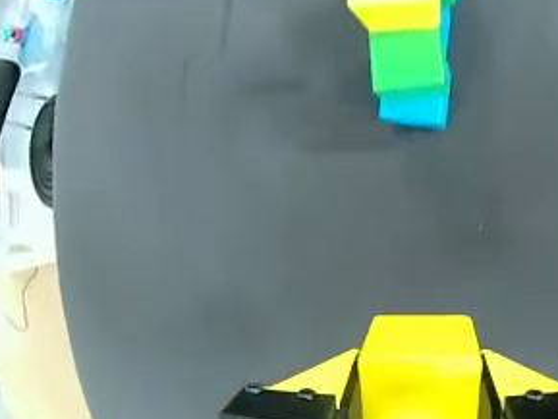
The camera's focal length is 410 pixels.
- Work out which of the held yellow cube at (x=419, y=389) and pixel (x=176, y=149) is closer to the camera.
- the held yellow cube at (x=419, y=389)
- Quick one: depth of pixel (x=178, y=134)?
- 28.0cm
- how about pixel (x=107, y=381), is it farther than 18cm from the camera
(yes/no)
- yes
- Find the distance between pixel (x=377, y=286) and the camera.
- 22.4cm
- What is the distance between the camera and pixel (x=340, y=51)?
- 22.1cm
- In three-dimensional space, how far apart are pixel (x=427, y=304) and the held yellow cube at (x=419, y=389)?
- 13.1cm
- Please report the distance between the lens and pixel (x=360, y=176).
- 22.2cm
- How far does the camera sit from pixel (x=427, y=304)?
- 21.1cm
